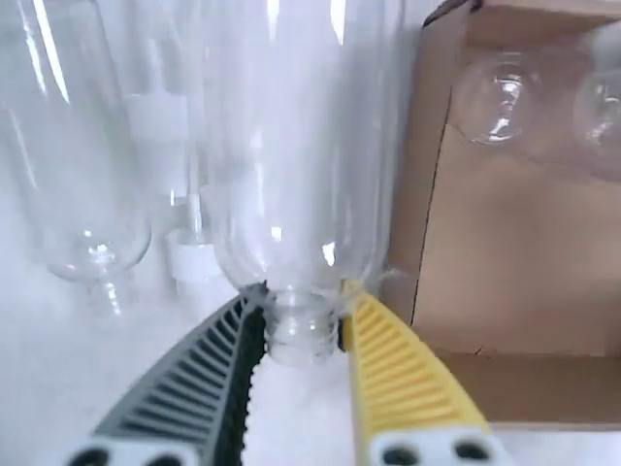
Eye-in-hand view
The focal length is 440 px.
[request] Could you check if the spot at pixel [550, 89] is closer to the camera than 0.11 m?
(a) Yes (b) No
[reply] (b) No
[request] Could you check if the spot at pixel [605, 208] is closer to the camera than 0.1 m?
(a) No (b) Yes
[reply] (a) No
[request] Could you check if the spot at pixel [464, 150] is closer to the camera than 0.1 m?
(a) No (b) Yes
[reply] (a) No
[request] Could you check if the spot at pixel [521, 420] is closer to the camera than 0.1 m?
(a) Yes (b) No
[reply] (b) No
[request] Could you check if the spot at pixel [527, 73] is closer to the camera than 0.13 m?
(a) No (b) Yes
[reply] (a) No
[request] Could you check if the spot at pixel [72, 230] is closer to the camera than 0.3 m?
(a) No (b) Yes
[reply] (b) Yes
